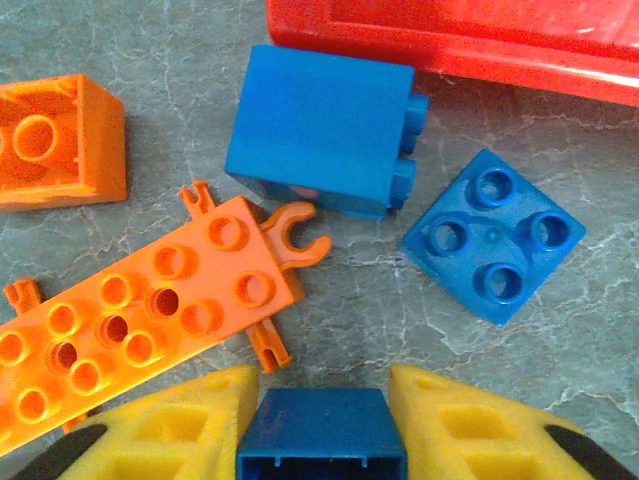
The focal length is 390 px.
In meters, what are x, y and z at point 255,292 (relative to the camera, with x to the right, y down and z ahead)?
(-0.018, 0.014, 0.100)

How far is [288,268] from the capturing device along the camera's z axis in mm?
108

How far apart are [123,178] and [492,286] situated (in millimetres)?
110

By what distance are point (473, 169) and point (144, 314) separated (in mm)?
93

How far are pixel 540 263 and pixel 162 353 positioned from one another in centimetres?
9.5

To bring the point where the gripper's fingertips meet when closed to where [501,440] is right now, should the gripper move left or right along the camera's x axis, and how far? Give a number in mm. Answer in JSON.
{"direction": "right", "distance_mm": 27}

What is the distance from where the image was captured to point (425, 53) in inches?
3.44

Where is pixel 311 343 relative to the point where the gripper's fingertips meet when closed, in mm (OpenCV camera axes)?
(-4, -4, 22)

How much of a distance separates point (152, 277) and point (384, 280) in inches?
2.54

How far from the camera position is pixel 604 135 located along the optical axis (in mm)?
111

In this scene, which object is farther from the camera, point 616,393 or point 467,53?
point 616,393

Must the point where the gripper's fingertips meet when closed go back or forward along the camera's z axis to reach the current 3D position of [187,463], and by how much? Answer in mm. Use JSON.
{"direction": "back", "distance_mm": 39}

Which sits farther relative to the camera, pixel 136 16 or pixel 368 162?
pixel 136 16

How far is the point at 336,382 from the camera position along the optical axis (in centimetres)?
11.4

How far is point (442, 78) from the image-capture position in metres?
0.118

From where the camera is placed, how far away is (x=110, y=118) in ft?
0.380

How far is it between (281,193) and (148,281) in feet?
0.139

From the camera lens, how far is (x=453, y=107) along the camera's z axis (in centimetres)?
11.6

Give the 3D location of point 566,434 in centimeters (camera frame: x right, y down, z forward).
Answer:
(3.8, 3.1, 6.1)

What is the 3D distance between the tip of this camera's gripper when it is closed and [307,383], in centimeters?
2.3

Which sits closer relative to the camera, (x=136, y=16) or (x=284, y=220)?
(x=284, y=220)

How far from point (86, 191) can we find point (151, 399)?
0.064 meters

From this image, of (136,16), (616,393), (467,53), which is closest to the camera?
(467,53)

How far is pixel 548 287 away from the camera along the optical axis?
109 millimetres

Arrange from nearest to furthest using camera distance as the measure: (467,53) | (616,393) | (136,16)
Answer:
(467,53) < (616,393) < (136,16)

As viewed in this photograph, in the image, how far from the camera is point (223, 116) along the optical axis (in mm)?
124

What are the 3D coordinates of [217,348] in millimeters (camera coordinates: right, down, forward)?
(-32, 34, 118)
